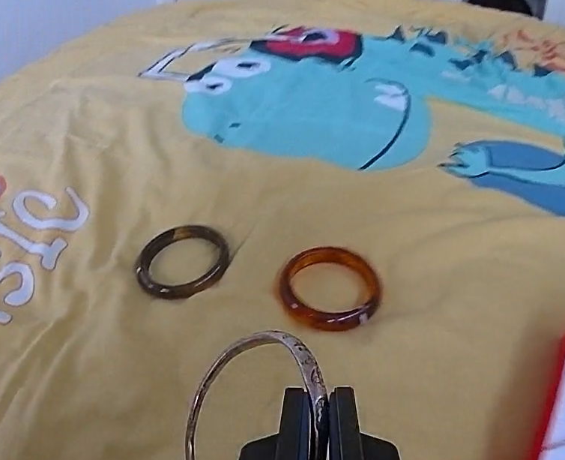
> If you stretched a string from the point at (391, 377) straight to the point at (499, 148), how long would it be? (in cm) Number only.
32.6
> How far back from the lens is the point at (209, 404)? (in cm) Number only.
26.9
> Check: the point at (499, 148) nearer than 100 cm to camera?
yes
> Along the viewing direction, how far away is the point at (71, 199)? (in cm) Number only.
43.7
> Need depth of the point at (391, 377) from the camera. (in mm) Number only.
275
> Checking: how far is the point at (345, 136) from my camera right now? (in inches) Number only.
19.7
